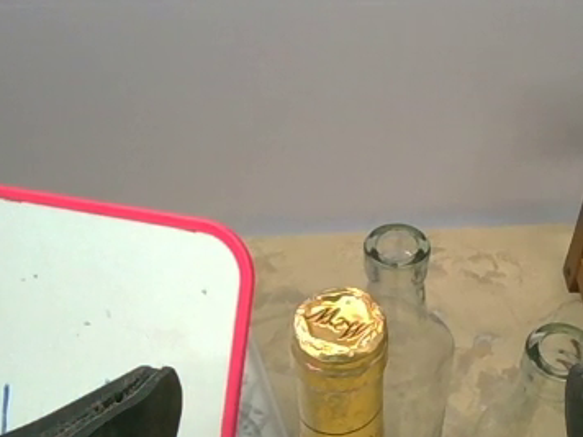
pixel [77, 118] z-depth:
62.2 centimeters.
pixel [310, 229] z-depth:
70.0 centimeters.
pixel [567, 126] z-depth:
61.4 centimeters.
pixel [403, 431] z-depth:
37.4 centimeters.
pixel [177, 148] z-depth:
63.8 centimeters.
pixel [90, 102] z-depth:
61.1 centimeters.
